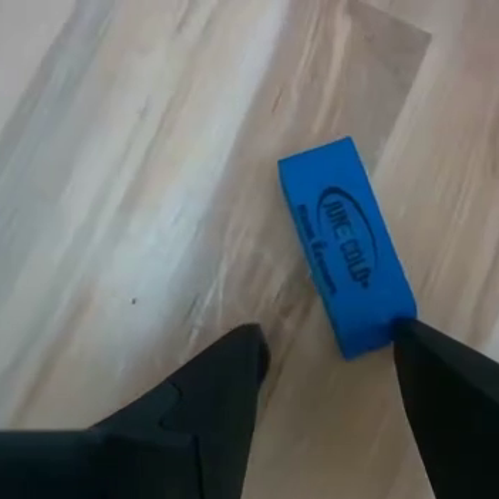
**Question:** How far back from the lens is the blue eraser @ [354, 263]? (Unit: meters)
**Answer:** around 0.105 meters

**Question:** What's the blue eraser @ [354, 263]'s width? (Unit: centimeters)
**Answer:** around 1.9 centimeters

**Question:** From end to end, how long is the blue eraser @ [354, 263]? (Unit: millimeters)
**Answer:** around 48 millimeters

